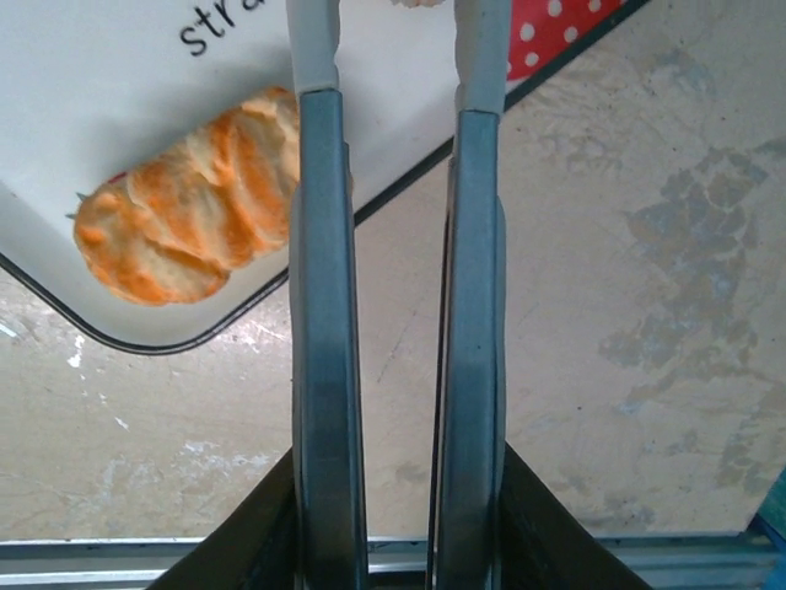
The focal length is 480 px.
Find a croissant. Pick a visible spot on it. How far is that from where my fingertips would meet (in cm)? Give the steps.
Where the fingertips would meet: at (400, 456), depth ≈ 9.6 cm
Croissant: at (165, 230), depth ≈ 18.6 cm
Ahead = object depth - fingertip depth = 18.6 - 9.6 = 9.0 cm
Right of the fingertips ≈ -9.0 cm
Down from the fingertips ≈ -5.7 cm
Straight-line distance = √(ahead² + right² + down²) = √(9.0² + (-9.0)² + (-5.7)²) = 13.9 cm
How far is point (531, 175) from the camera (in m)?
0.259
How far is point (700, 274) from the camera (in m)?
0.307
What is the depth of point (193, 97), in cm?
21.1
